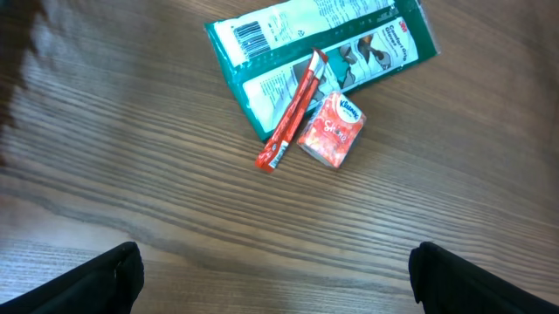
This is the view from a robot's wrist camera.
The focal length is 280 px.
How far to the left or right of where the gripper is pointing is the barcode at (253, 43)?
(A) right: 1.1 inches
(B) left: 1.1 inches
=> (B)
Which direction along each gripper axis, and how far, to get the fingertips on the green packet at (373, 36)?
(A) right: 4.7 inches, down: 2.1 inches and forward: 12.7 inches
(B) right: 4.7 inches, up: 2.1 inches and forward: 12.7 inches
(C) left: 4.7 inches, up: 2.1 inches and forward: 12.7 inches
(D) left: 4.7 inches, down: 2.1 inches and forward: 12.7 inches
=> (B)
Tell me the distance from the viewpoint to the barcode at (253, 43).
(A) 5.6 inches
(B) 12.3 inches
=> (B)
